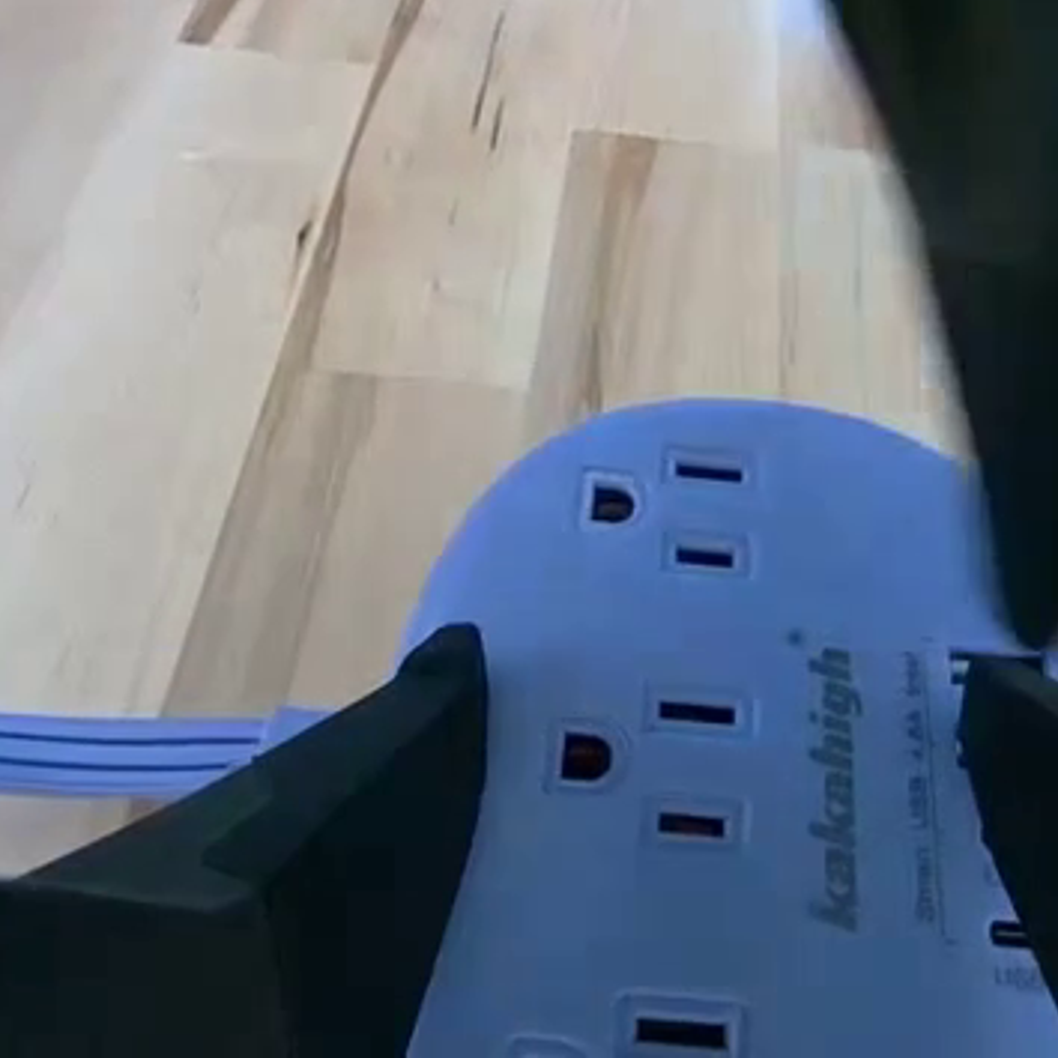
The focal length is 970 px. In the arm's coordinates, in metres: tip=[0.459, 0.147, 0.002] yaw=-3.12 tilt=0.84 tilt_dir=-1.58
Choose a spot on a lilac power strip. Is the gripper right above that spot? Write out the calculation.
Lilac power strip: at (706, 727)
Going straight down, the gripper lands at: (731, 699)
Gap right in the picture ≈ -0.003 m
Gap up in the picture ≈ -0.004 m
Picture right, in the arm's axes = (cos(yaw), sin(yaw)) = (cos(-3.12), sin(-3.12)) = (-1.000, -0.022)
Picture up, in the arm's axes = (-sin(yaw), cos(yaw)) = (0.022, -1.000)
Move = gap right × picture right + gap up × picture up = -0.003 × (-1.000, -0.022) + (-0.004) × (0.022, -1.000) = (0.003, 0.004) m
Target = tip + move = (0.459, 0.147) + (0.003, 0.004) = (0.462, 0.151) m
Length of the move = √(0.003² + 0.004²) = 0.005 m
Lined up (within 0.02 m)? 0.005 < 0.02, so yes
